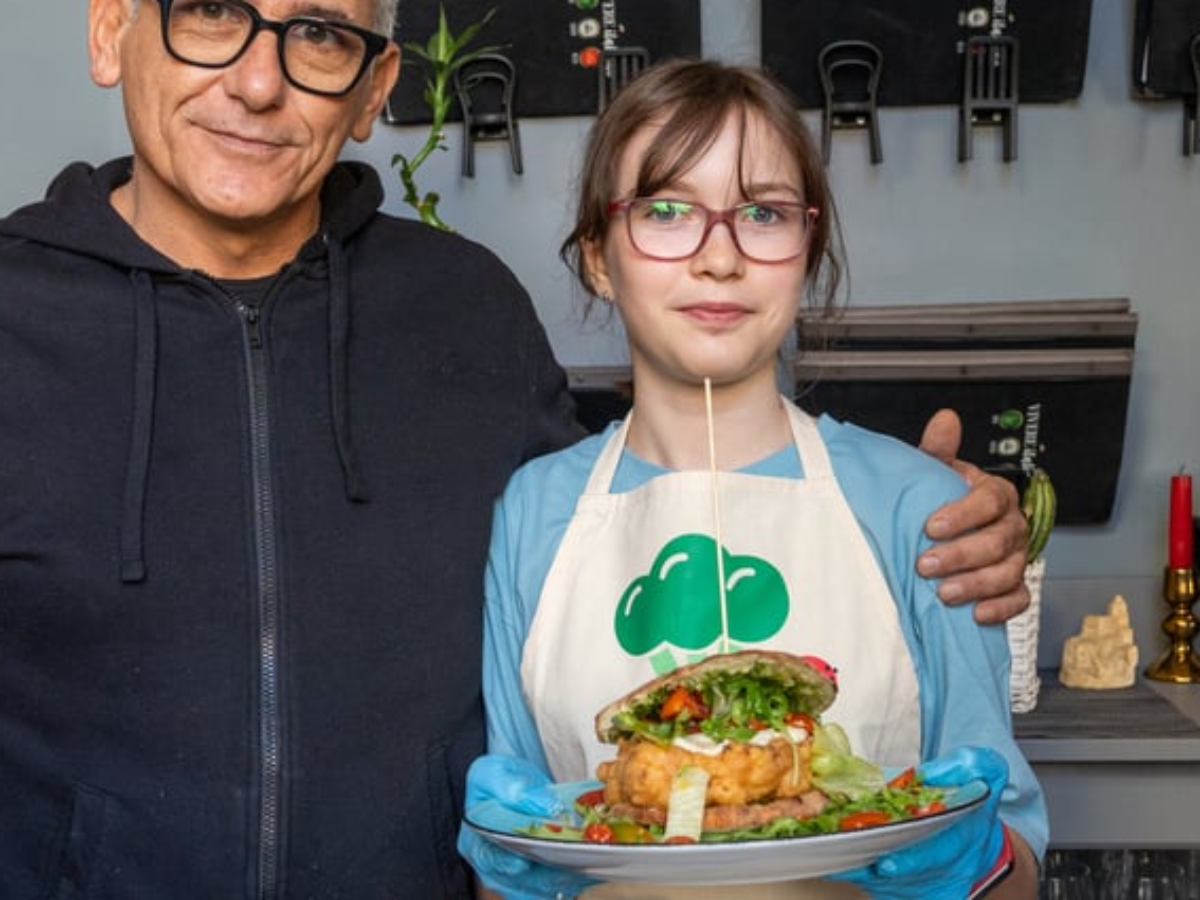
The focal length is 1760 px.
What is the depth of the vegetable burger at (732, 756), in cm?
124.5
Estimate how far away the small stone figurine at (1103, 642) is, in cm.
239.6
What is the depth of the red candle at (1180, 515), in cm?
242.2
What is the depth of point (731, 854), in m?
1.101
